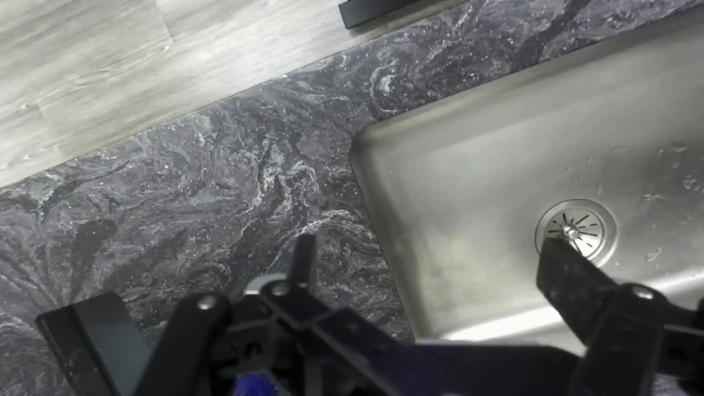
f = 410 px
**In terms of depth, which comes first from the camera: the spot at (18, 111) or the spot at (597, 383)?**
spot at (597, 383)

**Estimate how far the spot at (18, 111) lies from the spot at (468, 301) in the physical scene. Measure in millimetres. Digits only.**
1612

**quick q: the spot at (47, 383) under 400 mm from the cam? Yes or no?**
no

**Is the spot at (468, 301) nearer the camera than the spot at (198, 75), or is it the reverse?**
spot at (468, 301)

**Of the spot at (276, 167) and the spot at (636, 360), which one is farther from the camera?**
spot at (276, 167)

